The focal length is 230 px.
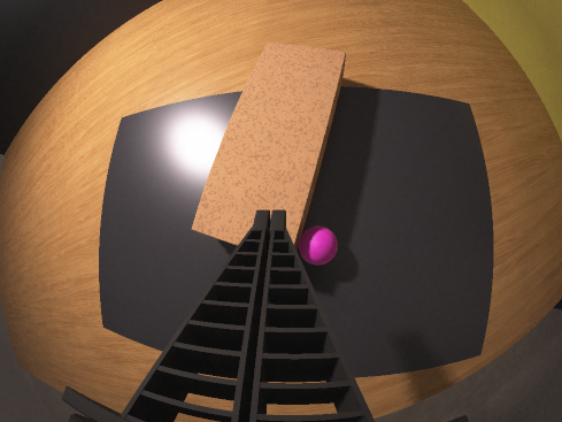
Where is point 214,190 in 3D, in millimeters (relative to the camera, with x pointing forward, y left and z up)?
(221, 66, 21)

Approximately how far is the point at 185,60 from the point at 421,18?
0.466 metres

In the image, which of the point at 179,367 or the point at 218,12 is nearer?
the point at 179,367

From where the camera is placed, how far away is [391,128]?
0.839ft

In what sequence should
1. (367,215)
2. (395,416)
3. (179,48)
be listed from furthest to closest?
1. (395,416)
2. (179,48)
3. (367,215)

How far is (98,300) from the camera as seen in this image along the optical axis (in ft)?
0.930

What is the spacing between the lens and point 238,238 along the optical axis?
0.689 ft

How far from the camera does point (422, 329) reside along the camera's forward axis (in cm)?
21.3

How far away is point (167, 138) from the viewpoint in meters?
0.302

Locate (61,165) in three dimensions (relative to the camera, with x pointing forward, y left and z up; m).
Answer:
(0.353, 0.514, 0.108)

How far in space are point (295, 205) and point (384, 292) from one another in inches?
5.65

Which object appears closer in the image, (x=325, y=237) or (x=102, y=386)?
(x=325, y=237)

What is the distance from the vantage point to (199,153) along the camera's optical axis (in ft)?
0.945

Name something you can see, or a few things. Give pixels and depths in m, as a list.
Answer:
- box (272, 143): 0.220 m
- ball (317, 245): 0.209 m

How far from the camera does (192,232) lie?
10.73 inches

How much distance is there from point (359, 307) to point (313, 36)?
40.2cm

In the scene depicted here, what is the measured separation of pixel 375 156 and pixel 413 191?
6.2 centimetres

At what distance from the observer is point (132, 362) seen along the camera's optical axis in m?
0.259
